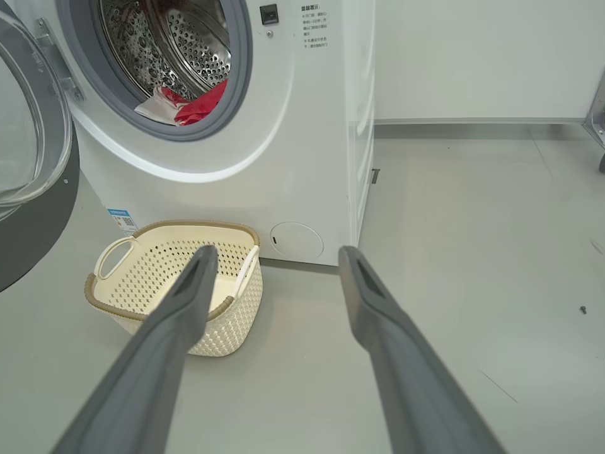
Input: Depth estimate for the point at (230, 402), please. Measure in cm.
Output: 48.3 centimeters.
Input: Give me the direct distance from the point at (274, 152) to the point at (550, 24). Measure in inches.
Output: 31.8 inches.
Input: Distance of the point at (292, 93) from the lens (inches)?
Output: 17.8 inches.
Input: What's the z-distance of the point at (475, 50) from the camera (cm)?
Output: 90.1 centimeters.
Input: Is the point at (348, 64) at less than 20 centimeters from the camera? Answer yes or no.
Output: No.
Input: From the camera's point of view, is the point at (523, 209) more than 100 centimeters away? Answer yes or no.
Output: No.
